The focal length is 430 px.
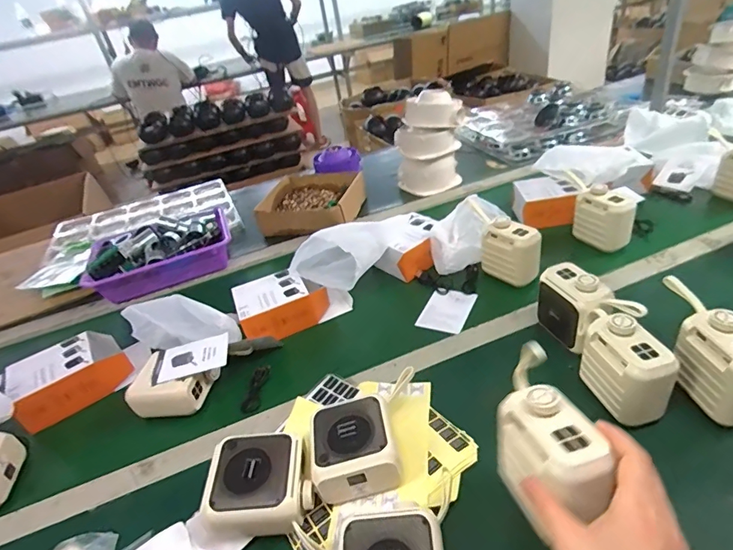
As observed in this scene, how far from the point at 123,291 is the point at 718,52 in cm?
165.1

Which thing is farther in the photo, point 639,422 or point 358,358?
point 358,358

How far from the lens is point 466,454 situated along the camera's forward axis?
1.534ft

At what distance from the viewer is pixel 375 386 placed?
565 millimetres

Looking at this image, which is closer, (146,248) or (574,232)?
(574,232)

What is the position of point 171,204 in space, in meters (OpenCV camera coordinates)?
(-0.550, -0.200, 1.241)

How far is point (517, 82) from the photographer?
2.464 m

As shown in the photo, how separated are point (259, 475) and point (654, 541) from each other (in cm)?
32.5

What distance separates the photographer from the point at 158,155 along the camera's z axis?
98.79 inches

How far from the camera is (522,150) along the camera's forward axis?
1.127m

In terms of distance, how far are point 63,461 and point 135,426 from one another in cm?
9.2

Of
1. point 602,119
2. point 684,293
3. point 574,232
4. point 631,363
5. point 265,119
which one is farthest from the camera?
point 265,119

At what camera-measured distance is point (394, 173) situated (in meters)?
1.156

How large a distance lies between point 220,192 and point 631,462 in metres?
1.215

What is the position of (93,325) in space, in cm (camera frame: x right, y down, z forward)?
(-52.2, 9.6, 84.4)

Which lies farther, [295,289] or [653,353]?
[295,289]

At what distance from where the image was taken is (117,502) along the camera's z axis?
0.501 m

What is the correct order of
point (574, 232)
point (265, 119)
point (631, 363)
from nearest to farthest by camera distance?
point (631, 363)
point (574, 232)
point (265, 119)

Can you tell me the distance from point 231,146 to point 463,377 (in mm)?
2339

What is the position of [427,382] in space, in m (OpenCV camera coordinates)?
(0.080, 0.139, 0.560)

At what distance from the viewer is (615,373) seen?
44.3 cm

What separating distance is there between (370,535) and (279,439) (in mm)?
136

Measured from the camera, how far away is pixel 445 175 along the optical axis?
40.88 inches
